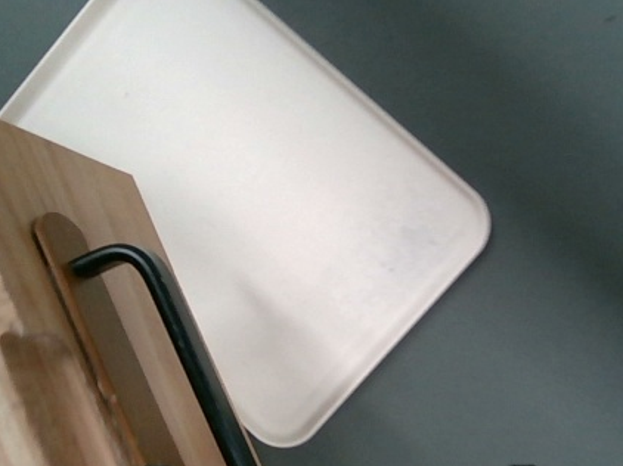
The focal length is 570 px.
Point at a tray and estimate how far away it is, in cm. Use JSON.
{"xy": [275, 193], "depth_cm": 48.1}
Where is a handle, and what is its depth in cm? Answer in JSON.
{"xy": [208, 400], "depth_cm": 19.1}
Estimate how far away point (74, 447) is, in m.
0.16
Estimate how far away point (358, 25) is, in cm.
47.1
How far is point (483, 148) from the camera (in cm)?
46.7
